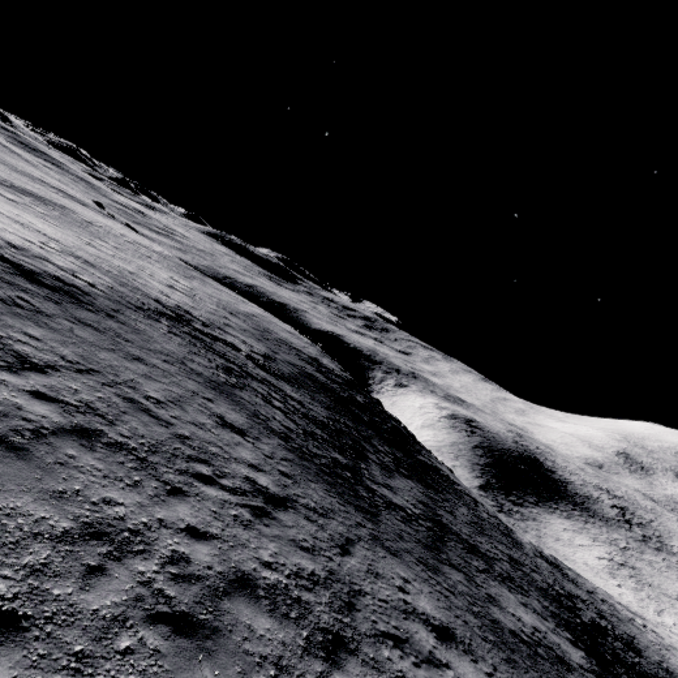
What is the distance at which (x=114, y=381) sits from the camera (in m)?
10.6

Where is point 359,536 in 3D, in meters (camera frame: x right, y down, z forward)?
(0.54, 5.93, 13.11)

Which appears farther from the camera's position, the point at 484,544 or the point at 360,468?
the point at 484,544

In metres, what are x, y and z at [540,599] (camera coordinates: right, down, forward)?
(9.92, 12.91, 22.59)

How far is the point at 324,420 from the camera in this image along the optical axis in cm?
2156

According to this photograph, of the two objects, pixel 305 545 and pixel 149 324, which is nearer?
pixel 305 545

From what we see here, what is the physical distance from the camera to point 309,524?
11394 millimetres

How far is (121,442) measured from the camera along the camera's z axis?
8.56 m

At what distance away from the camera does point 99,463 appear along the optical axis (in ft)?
24.9

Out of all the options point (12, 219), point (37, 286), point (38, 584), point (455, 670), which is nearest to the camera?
point (38, 584)

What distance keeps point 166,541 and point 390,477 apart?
15684 mm

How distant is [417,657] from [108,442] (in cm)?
815

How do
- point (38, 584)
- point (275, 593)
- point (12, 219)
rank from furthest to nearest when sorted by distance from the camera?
point (12, 219)
point (275, 593)
point (38, 584)

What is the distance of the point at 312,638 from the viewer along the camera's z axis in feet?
25.4

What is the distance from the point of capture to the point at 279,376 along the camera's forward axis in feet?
74.8

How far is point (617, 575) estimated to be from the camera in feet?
214

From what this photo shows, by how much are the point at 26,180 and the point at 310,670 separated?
43.8m

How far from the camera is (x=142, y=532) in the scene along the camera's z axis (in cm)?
690

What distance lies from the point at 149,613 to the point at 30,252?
15.1 metres

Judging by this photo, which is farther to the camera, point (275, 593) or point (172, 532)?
point (275, 593)

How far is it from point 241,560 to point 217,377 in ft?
29.4

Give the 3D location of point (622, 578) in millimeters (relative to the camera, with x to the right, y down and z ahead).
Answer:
(39822, 33706, 64924)

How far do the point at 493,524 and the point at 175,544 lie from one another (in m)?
27.1
